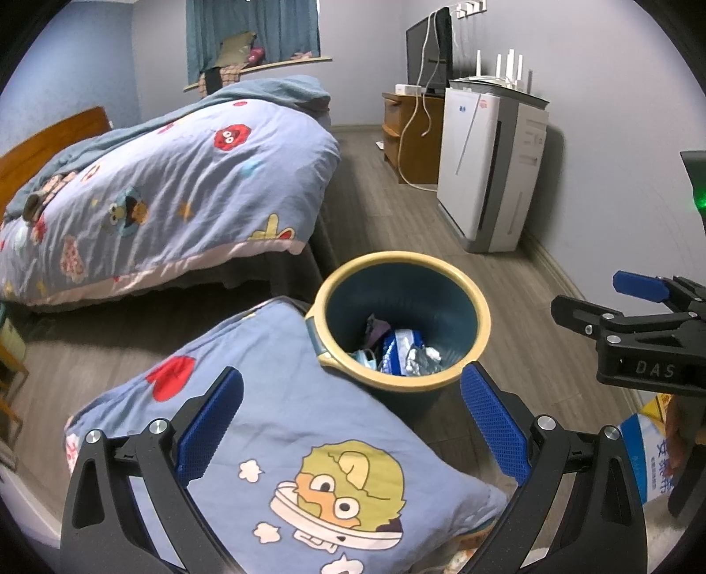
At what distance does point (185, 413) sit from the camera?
0.068 m

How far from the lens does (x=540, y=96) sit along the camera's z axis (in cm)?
60.5

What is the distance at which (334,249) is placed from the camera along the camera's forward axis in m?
0.953

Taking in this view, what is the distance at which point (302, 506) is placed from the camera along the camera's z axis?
0.221 metres

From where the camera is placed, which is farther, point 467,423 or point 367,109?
point 367,109

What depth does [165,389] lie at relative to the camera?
0.311 metres

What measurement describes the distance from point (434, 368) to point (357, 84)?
2889 mm

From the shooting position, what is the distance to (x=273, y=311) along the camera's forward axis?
0.420 metres

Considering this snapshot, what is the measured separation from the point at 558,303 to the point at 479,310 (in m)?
0.253

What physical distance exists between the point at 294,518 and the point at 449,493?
16.9 centimetres

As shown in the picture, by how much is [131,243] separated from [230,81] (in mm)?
2631

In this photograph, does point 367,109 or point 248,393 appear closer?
point 248,393

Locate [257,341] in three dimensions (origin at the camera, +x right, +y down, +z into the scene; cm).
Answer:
(-14.2, 7.3, 38.1)

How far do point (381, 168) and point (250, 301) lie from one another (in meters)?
1.250

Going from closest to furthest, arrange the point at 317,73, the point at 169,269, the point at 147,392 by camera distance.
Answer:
the point at 147,392 → the point at 169,269 → the point at 317,73

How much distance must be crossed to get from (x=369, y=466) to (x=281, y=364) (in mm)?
179

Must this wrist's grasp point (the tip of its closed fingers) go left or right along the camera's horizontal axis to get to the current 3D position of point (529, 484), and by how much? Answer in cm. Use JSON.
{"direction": "right", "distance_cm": 4.2}

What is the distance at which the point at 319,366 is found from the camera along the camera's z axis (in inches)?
13.73

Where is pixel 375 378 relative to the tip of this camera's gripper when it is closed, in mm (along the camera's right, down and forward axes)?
(26, 65, 174)

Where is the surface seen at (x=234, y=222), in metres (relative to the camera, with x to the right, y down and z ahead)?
(-0.193, -0.112, 0.404)

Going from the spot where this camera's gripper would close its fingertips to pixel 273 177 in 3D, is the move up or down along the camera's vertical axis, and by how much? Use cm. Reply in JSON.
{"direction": "up", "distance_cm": 21.2}

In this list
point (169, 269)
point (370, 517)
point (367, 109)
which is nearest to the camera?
point (370, 517)

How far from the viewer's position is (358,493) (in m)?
0.232

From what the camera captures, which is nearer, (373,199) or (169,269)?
(169,269)

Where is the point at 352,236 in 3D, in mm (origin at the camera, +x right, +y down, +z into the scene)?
(-3, -209, 1012)

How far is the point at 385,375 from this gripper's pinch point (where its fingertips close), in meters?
0.191

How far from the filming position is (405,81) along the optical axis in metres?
2.203
